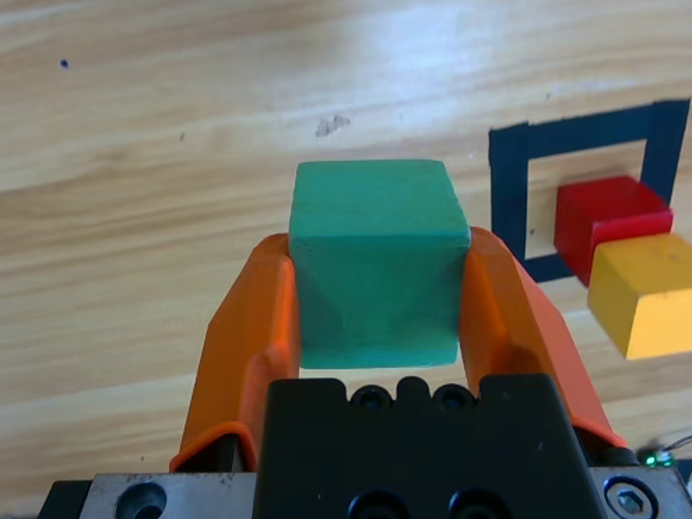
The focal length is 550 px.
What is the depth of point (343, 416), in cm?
7.4
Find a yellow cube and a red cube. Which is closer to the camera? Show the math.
Yellow cube: at (657, 295), depth: about 23.0 cm
Red cube: at (608, 209), depth: about 26.6 cm
Depths: 23.0 < 26.6
Closer: yellow cube
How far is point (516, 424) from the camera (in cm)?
7.3
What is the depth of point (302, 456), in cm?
6.9
